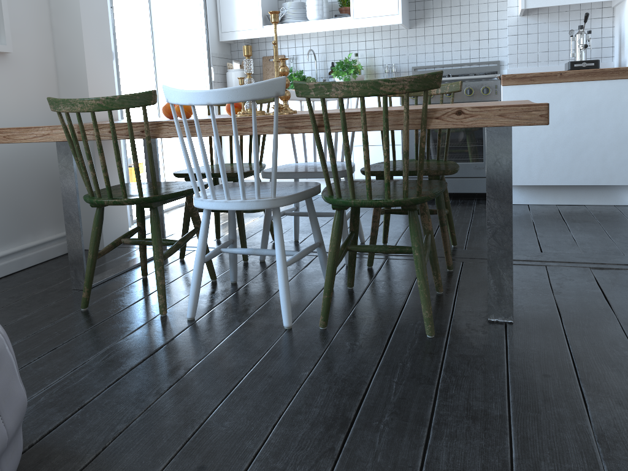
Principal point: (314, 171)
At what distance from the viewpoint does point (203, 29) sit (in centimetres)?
428

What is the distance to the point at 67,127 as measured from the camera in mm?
2023

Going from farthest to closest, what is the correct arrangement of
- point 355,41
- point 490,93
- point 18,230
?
point 355,41 > point 490,93 > point 18,230

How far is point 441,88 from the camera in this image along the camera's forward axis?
2.68 metres

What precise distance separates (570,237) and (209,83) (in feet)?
9.40

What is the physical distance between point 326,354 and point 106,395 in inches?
24.5

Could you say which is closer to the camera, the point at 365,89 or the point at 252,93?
the point at 365,89

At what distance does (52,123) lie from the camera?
2.92m

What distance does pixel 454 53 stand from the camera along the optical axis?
174 inches

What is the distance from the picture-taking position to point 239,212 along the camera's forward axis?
2.65 m

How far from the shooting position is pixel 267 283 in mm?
2312

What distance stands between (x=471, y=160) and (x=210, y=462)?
10.2 ft

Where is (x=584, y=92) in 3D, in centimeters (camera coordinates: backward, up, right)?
(-341, 50, 171)

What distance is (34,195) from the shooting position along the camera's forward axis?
2801 millimetres

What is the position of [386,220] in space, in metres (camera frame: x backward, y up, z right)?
(-2.77, -0.25, 0.37)

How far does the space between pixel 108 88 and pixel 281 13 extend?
1.89 meters

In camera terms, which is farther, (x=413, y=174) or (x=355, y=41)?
(x=355, y=41)

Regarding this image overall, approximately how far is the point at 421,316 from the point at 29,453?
47.9 inches

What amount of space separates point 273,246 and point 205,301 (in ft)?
2.61

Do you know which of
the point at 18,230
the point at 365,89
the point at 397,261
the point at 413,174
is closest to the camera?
the point at 365,89

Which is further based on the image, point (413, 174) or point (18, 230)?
point (18, 230)

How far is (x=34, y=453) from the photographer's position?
4.00 feet

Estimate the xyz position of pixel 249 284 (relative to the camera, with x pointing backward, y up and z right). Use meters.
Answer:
(-2.30, -0.48, -0.28)
